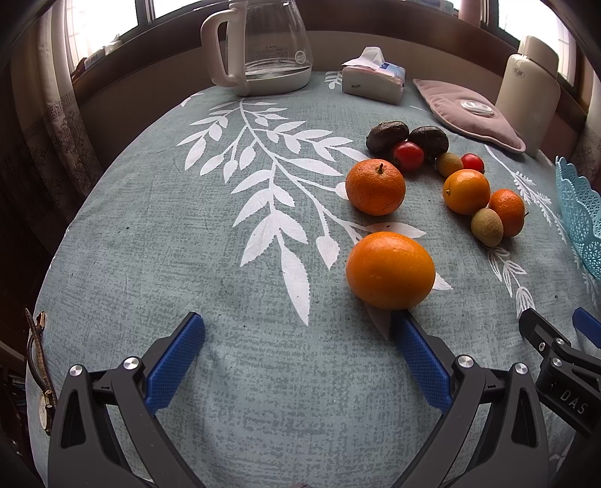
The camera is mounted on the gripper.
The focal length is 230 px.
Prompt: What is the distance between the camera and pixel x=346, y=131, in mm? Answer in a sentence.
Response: Looking through the camera, pixel x=346, y=131 is about 213 mm away.

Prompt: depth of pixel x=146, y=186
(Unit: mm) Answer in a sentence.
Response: Pixel x=146, y=186 has a depth from the camera of 176 mm.

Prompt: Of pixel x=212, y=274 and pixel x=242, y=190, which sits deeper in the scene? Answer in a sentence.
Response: Of pixel x=212, y=274 and pixel x=242, y=190, the one farther from the camera is pixel x=242, y=190.

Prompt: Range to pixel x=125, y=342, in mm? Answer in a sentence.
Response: From the viewpoint of this photo, pixel x=125, y=342 is 98 mm away.

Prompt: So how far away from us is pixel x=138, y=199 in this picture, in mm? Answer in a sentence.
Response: Looking through the camera, pixel x=138, y=199 is about 166 mm away.

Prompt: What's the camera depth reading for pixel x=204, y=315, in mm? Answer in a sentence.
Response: From the viewpoint of this photo, pixel x=204, y=315 is 113 mm away.

